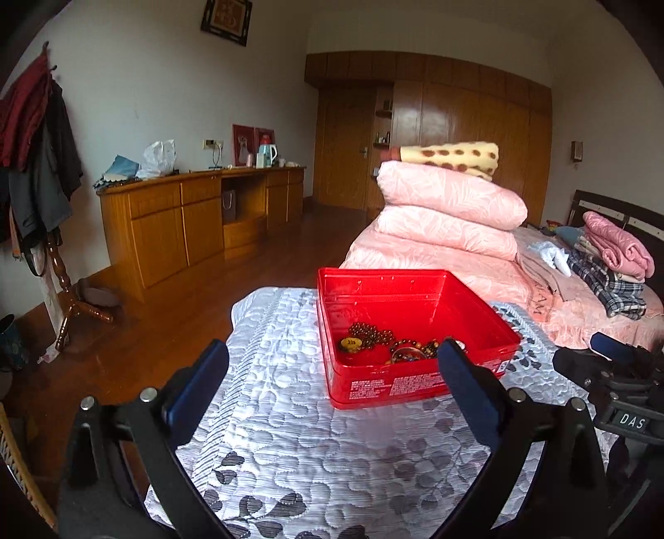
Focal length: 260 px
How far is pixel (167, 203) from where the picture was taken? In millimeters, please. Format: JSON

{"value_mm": 1240}

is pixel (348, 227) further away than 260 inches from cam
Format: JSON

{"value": false}

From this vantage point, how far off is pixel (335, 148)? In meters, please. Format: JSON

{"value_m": 3.826}

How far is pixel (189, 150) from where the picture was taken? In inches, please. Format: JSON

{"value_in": 68.0}

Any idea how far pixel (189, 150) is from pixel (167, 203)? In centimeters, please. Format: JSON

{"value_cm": 82.9}

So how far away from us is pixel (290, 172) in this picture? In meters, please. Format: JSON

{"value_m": 2.575}

